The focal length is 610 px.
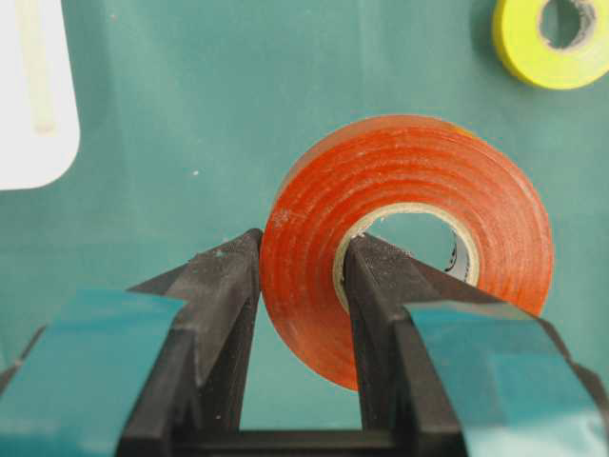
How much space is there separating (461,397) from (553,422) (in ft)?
0.036

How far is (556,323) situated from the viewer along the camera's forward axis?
0.400 meters

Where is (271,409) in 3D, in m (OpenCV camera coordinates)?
(-0.016, 0.127, 0.412)

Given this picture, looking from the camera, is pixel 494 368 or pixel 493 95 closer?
pixel 494 368

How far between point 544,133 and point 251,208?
0.613 feet

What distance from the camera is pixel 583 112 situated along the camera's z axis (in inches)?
14.53

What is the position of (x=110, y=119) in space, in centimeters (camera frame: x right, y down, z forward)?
(-11.1, -6.3, 36.5)

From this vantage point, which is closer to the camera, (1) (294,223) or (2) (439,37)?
(1) (294,223)

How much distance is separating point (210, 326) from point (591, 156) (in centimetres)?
34.6

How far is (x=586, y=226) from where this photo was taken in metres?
0.385

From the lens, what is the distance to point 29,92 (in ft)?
1.179

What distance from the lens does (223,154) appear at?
0.372 m

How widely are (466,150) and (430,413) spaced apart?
79 millimetres

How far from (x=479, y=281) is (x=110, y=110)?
279 mm

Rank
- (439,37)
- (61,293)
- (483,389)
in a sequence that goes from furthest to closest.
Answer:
(61,293) → (439,37) → (483,389)

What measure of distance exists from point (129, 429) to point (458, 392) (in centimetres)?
4.1

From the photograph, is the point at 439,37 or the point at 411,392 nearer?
the point at 411,392

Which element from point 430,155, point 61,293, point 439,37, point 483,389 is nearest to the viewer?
point 483,389

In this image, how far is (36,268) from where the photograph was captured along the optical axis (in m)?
0.385

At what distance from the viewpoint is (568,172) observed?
37.7 centimetres

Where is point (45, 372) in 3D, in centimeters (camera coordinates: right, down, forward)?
(-3.2, 1.9, 7.8)

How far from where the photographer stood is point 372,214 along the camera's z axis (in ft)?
0.477

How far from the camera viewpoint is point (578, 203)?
1.252ft
